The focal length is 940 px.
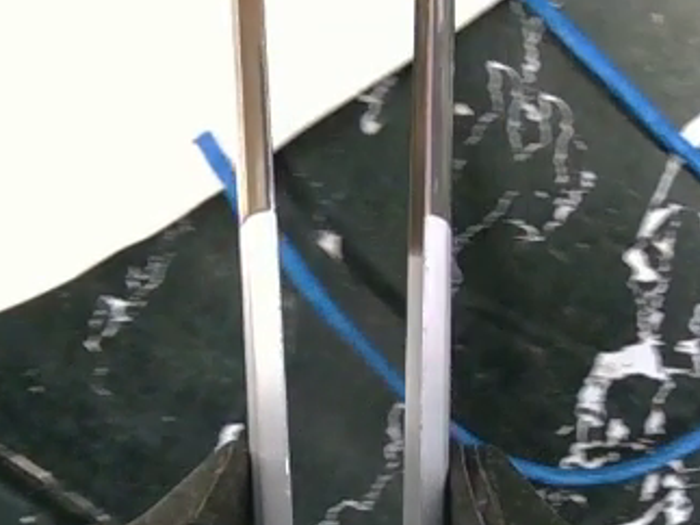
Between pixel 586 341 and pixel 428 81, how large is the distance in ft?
0.263

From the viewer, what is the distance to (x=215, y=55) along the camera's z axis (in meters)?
0.224

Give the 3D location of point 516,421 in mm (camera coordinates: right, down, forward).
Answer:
(38, 36, 211)

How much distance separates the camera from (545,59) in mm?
202

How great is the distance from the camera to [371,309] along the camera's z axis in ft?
0.723

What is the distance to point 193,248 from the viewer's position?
0.235 meters

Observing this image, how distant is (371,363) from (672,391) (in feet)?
0.226

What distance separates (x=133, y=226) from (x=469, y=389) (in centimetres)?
9.2

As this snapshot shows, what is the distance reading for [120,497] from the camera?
250mm

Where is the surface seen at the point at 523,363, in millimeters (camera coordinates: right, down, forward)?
(39, 23, 209)

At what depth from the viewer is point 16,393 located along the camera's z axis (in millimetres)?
258

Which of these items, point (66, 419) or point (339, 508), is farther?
point (66, 419)

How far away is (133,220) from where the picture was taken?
0.238 metres

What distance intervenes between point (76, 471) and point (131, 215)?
7.2 centimetres

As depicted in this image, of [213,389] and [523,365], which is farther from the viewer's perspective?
[213,389]

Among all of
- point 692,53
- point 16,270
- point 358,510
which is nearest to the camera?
point 692,53

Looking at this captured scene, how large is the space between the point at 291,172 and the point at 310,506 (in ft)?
0.268

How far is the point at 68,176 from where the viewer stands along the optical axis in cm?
24.1

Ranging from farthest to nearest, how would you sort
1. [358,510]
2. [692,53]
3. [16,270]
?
[16,270], [358,510], [692,53]

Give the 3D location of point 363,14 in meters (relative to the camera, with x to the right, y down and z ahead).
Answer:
(0.003, -0.054, 0.211)

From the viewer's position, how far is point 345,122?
218 mm

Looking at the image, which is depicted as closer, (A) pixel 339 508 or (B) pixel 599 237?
(B) pixel 599 237
